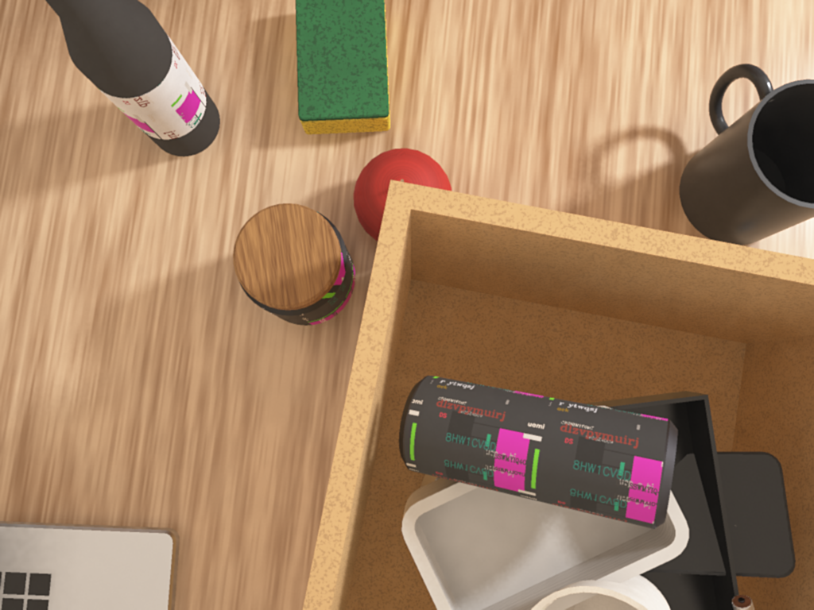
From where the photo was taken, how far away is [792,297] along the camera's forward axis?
1.190ft

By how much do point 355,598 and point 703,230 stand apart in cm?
40.3

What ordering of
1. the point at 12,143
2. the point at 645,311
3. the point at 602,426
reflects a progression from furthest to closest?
the point at 12,143, the point at 645,311, the point at 602,426

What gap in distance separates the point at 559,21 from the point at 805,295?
33.9 centimetres

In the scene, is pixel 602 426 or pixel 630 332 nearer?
pixel 602 426

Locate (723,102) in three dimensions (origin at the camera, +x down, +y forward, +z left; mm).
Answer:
(-171, 571, -268)

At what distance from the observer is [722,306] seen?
0.421 metres

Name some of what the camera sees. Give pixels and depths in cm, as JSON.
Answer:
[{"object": "mug", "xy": [733, 173], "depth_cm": 47.1}]

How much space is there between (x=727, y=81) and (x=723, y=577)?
348 mm

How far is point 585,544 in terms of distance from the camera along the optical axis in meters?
0.387

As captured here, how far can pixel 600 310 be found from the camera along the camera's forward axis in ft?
1.707

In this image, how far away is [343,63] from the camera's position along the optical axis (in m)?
0.540

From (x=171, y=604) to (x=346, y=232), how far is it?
1.046 ft

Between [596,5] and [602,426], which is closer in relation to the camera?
[602,426]

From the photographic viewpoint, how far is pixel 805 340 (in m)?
0.460

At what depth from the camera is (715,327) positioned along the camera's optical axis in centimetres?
49.8

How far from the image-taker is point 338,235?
0.476 m

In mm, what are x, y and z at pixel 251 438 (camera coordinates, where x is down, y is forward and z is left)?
(106, 539, 124)
